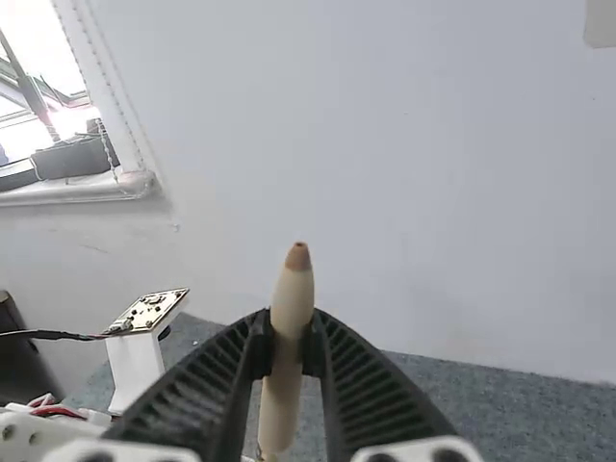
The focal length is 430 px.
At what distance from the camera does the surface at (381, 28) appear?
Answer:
It's about 39.0 centimeters away.
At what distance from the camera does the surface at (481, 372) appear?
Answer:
It's about 51.0 centimeters away.
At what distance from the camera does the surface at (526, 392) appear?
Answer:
It's about 47.5 centimeters away.
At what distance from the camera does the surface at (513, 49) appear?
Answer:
It's about 34.8 centimeters away.
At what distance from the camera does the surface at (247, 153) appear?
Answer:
It's about 53.2 centimeters away.
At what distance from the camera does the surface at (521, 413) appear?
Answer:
It's about 45.3 centimeters away.
